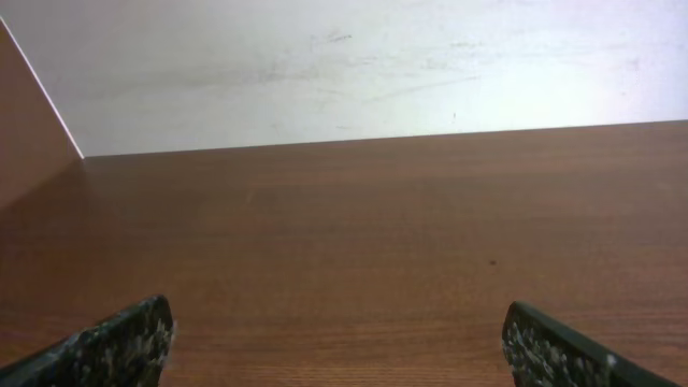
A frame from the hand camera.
Judging by eye, point column 405, row 29 is 20.7 inches from the camera.
Point column 215, row 223 has a depth from the camera of 17.2 inches.
In the real scene, point column 253, row 288 and point column 211, row 149 are separated by 15.2 inches, point to point.
Between point column 341, row 141 and point column 405, row 29, the distance is 8.2 inches.
Point column 341, row 141 sits 24.5 inches from the camera.
distance from point column 271, row 353 to point column 130, row 79 is roughly 21.5 inches
